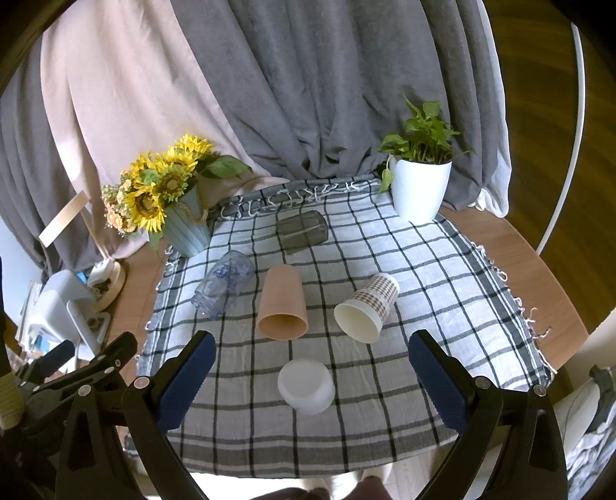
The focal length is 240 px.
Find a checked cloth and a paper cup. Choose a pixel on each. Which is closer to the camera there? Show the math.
Checked cloth: pixel (238, 429), depth ≈ 25.6 cm
Paper cup: pixel (362, 315), depth ≈ 30.7 cm
Depths: 25.6 < 30.7
Answer: checked cloth
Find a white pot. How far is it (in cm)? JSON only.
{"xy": [420, 184], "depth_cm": 42.0}
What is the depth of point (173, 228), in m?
0.454
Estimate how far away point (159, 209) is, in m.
0.344
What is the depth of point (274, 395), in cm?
29.1
